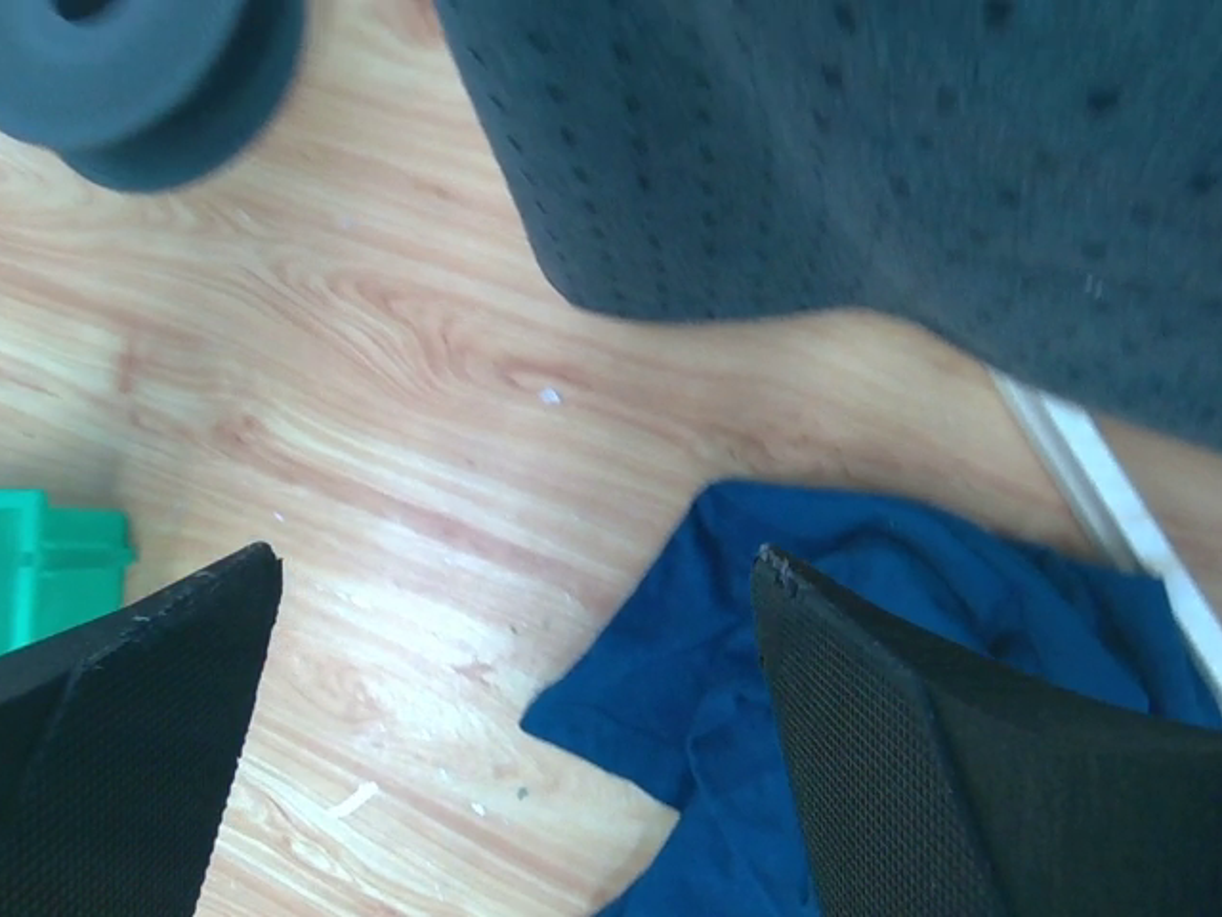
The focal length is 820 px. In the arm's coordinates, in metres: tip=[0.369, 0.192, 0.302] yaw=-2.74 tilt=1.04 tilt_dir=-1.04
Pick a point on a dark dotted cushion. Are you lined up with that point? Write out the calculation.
Dark dotted cushion: pixel (1043, 172)
Where the gripper would land, going straight down: (651, 577)
Offset right in the picture ≈ 0.097 m
Offset up in the picture ≈ 0.070 m
Picture right, in the arm's axes = (cos(yaw), sin(yaw)) = (cos(-2.74), sin(-2.74)) = (-0.920, -0.391)
Picture up, in the arm's axes = (-sin(yaw), cos(yaw)) = (0.391, -0.920)
Move = offset right × picture right + offset up × picture up = 0.097 × (-0.920, -0.391) + 0.070 × (0.391, -0.920) = (-0.062, -0.102) m
Target = tip + move = (0.369, 0.192) + (-0.062, -0.102) = (0.307, 0.090) m
Distance to move = √((-0.062)² + (-0.102)²) = 0.119 m
Lined up (within 0.02 m)? 0.119 ≥ 0.02, so no
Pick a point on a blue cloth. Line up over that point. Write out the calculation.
Blue cloth: pixel (655, 707)
Where the gripper would land, going straight down: (651, 577)
Offset right in the picture ≈ 0.001 m
Offset up in the picture ≈ -0.064 m
Picture right, in the arm's axes = (cos(yaw), sin(yaw)) = (cos(-2.74), sin(-2.74)) = (-0.920, -0.391)
Picture up, in the arm's axes = (-sin(yaw), cos(yaw)) = (0.391, -0.920)
Move = offset right × picture right + offset up × picture up = 0.001 × (-0.920, -0.391) + (-0.064) × (0.391, -0.920) = (-0.026, 0.058) m
Target = tip + move = (0.369, 0.192) + (-0.026, 0.058) = (0.343, 0.250) m
Distance to move = √((-0.026)² + 0.058²) = 0.064 m
Lined up before moving (within 0.02 m)? 0.064 ≥ 0.02, so no
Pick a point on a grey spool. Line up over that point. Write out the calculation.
Grey spool: pixel (138, 85)
Where the gripper would land, going straight down: (651, 577)
Offset right in the picture ≈ -0.266 m
Offset up in the picture ≈ 0.262 m
Picture right, in the arm's axes = (cos(yaw), sin(yaw)) = (cos(-2.74), sin(-2.74)) = (-0.920, -0.391)
Picture up, in the arm's axes = (-sin(yaw), cos(yaw)) = (0.391, -0.920)
Move = offset right × picture right + offset up × picture up = -0.266 × (-0.920, -0.391) + 0.262 × (0.391, -0.920) = (0.347, -0.137) m
Target = tip + move = (0.369, 0.192) + (0.347, -0.137) = (0.716, 0.055) m
Distance to move = √(0.347² + (-0.137)²) = 0.373 m
Lined up before moving (within 0.02 m)? 0.373 ≥ 0.02, so no
